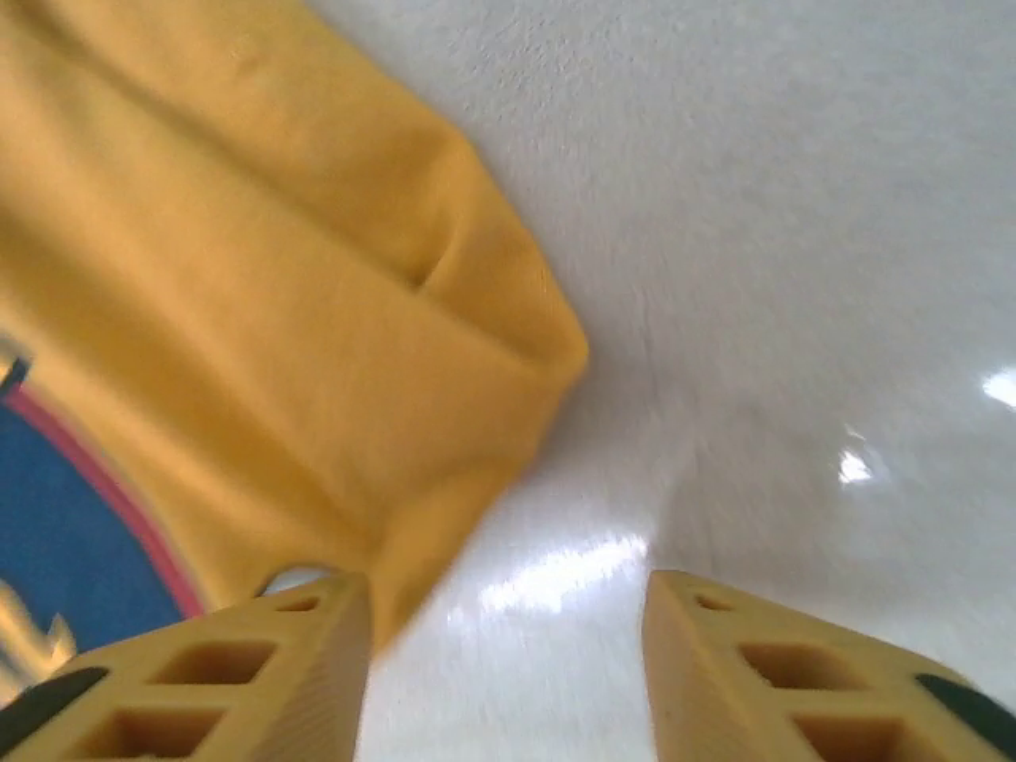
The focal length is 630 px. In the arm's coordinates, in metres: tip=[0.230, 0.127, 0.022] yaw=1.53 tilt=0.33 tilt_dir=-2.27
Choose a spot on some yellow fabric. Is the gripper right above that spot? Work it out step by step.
Yellow fabric: pixel (286, 318)
Going straight down, the gripper lands at: (533, 549)
Error right in the picture ≈ -0.040 m
Error up in the picture ≈ 0.040 m
Picture right, in the arm's axes = (cos(yaw), sin(yaw)) = (cos(1.53), sin(1.53)) = (0.041, 0.999)
Picture up, in the arm's axes = (-sin(yaw), cos(yaw)) = (-0.999, 0.041)
Move = error right × picture right + error up × picture up = -0.040 × (0.041, 0.999) + 0.040 × (-0.999, 0.041) = (-0.042, -0.038) m
New position = tip + move = (0.230, 0.127) + (-0.042, -0.038) = (0.188, 0.089) m
Distance to move = √((-0.042)² + (-0.038)²) = 0.057 m
Lined up (within 0.02 m)? 0.057 ≥ 0.02, so no
